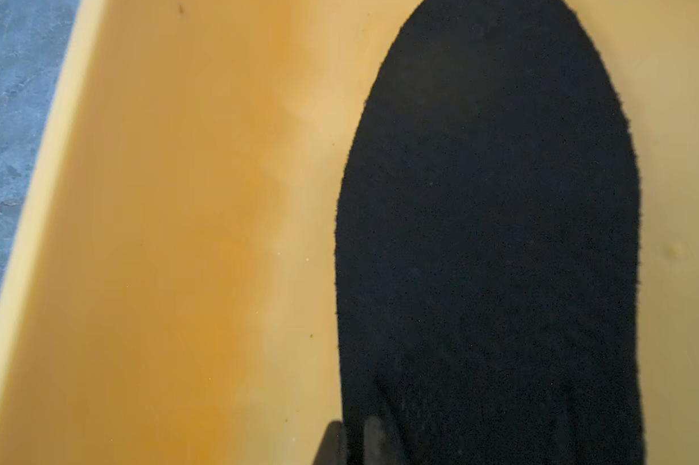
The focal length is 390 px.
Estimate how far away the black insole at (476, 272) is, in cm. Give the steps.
Real size ≈ 7.7 cm
Edge pixels: (336, 272), (638, 272)
Size in the image = 638 − 336 = 302 px
Distance from the camera = focal length × real size / size in the image = 390 × 7.7 / 302 = 9.9 cm
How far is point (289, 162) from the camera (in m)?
0.121
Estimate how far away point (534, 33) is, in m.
0.109
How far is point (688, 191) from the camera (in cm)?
9.4
